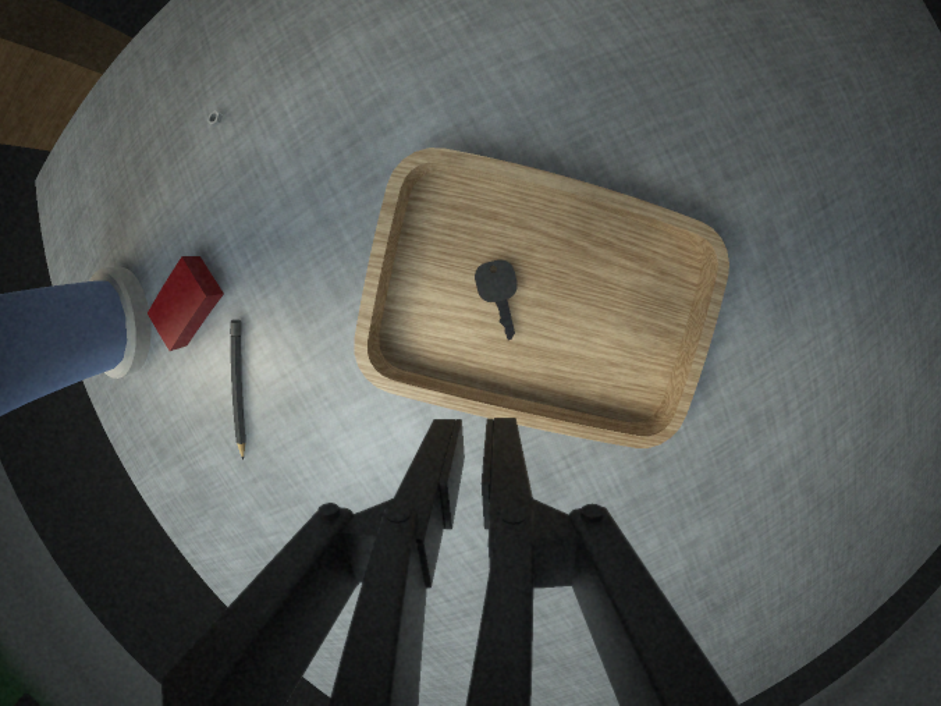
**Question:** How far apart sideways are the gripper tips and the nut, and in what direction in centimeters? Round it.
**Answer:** left 19

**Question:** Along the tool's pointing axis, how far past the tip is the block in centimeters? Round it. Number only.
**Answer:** 8

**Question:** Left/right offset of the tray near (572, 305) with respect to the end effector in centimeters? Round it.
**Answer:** right 5

